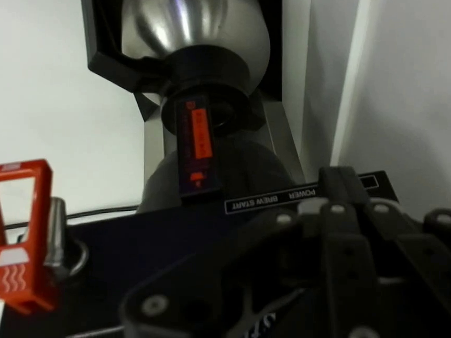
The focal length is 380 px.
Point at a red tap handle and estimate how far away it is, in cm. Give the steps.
Pixel: (28, 244)
Opposite edges: (13, 163), (32, 313)
Size in pixels = √((32 - 13)² + (313 - 163)²) = 151 px
Real size ≈ 6.6 cm
Distance = focal length × real size / size in pixels = 380 × 6.6 / 151 = 16.6 cm
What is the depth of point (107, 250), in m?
0.204
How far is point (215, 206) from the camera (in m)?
0.219
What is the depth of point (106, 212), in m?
0.825
